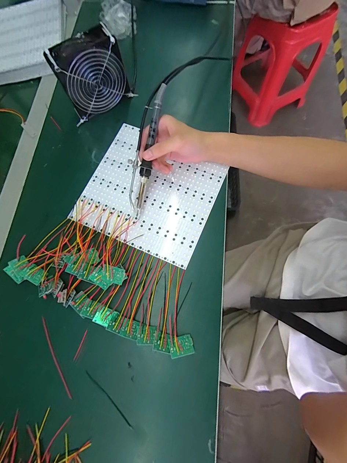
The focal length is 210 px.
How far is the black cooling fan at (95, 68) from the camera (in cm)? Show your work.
Endpoints: (73, 36), (110, 110)
Physical span ≈ 15.7 cm
Apparent span = √((110 − 73)² + (110 − 36)²) = 83 px
Distance = focal length × physical span / apparent span = 210 × 15.7 / 83 = 39.7 cm
